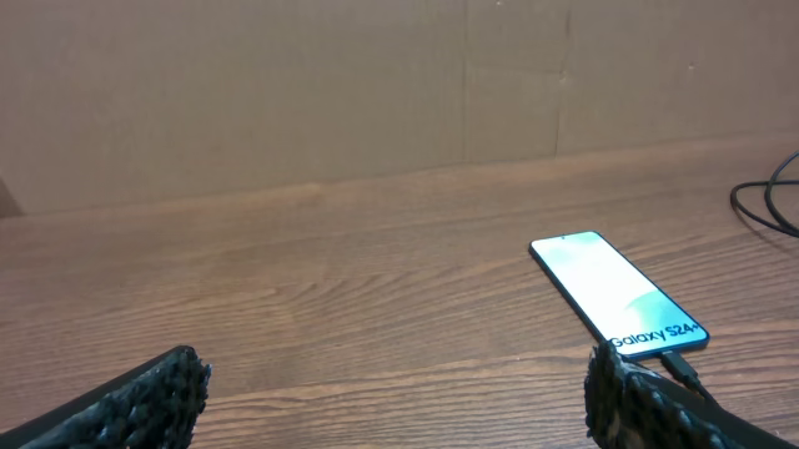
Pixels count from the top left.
For alignment with the phone, would you move the gripper left or right?
(A) left
(B) right
B
How far does the phone lie from the point of view of this shot?
(A) 32 cm
(B) 17 cm
(C) 58 cm
(D) 107 cm
A
